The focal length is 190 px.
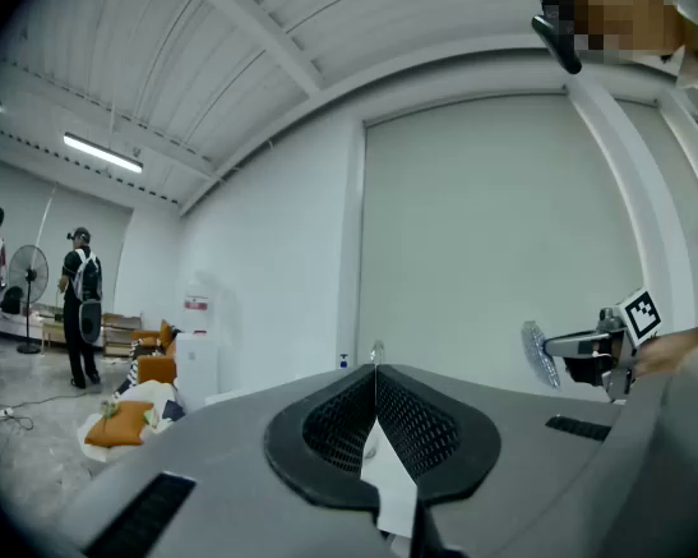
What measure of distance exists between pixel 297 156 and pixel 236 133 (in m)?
1.06

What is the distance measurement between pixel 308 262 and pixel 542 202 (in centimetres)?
126.8

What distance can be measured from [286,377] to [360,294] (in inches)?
25.91

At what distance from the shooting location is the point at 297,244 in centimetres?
117.1

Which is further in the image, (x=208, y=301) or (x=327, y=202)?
(x=208, y=301)

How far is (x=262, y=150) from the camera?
70.84 inches

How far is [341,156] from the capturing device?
1118mm

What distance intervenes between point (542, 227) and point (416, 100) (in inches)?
47.43

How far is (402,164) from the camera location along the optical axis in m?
1.05

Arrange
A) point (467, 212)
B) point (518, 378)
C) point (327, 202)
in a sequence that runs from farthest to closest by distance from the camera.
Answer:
point (327, 202)
point (467, 212)
point (518, 378)

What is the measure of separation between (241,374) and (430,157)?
1976mm

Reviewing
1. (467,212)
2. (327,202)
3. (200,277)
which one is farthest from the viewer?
(200,277)

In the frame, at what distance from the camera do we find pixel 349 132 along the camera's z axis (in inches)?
44.56

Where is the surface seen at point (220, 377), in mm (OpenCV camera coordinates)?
(-1177, 888, 1508)

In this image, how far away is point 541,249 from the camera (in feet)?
1.98

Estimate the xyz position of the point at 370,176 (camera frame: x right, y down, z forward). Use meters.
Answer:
(0.133, -0.671, 1.163)

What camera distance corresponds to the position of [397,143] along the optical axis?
1094 mm

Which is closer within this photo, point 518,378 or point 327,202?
point 518,378

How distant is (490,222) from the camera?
74.6 centimetres

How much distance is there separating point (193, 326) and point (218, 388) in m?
0.67

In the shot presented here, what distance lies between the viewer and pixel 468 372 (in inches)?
27.87

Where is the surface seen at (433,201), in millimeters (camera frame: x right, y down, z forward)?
(443, -416, 918)

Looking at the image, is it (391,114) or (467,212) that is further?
(391,114)
